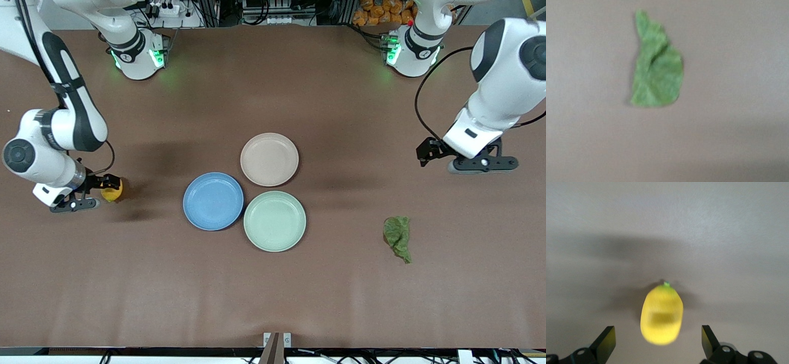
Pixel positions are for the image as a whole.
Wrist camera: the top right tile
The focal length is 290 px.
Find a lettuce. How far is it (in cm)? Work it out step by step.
Pixel: (657, 71)
Edge pixels: (656, 107), (660, 24)
Size in pixels = √((660 − 656)² + (107 − 24)²) = 83 px
Real size ≈ 12.8 cm
Distance from the camera = focal length × real size ÷ size in pixels = 290 × 12.8 ÷ 83 = 44.7 cm
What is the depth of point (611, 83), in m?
0.464
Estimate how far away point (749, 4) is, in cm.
45.0
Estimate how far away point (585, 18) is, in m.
0.458
